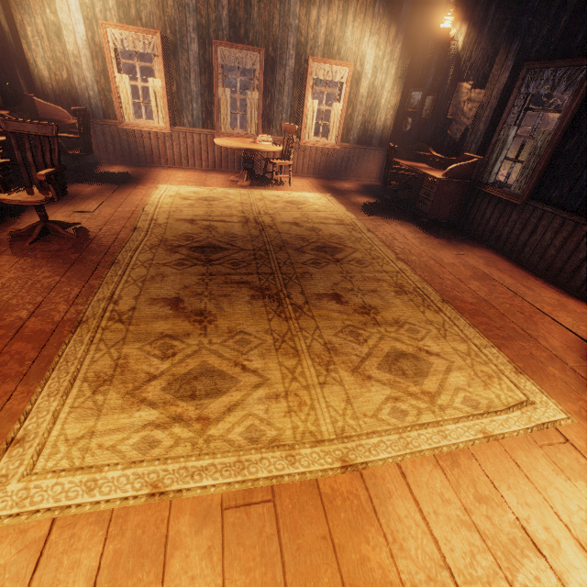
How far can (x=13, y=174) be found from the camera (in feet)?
13.1

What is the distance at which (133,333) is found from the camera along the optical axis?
7.41 feet

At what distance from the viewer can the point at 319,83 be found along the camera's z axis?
155 ft

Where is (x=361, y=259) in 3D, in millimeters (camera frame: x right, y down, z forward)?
(882, -444, 3787)

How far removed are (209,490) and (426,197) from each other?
556 cm

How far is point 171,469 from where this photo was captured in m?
1.50

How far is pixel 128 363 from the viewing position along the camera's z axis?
6.64 ft

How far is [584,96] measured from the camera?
3.60 m

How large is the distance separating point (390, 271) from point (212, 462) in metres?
2.86

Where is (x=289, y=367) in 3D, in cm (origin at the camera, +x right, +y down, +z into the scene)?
(-3, 54, 215)

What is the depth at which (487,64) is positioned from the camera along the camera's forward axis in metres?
4.88

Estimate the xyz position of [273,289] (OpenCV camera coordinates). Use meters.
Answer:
(-0.20, -0.04, 2.98)

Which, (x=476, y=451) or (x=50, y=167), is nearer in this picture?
(x=476, y=451)

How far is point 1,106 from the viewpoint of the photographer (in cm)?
463

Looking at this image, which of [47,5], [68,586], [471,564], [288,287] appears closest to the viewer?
[68,586]

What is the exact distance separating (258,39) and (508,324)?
6965 millimetres

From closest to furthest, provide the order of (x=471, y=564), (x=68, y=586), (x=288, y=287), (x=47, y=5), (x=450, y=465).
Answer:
(x=68, y=586)
(x=471, y=564)
(x=450, y=465)
(x=288, y=287)
(x=47, y=5)

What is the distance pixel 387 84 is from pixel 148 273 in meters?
7.27

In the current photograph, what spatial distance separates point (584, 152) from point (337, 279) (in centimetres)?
348

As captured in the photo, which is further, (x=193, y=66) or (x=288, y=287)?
(x=193, y=66)

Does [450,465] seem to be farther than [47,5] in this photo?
No

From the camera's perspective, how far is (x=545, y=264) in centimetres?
406

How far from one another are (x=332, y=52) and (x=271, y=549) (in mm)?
8265
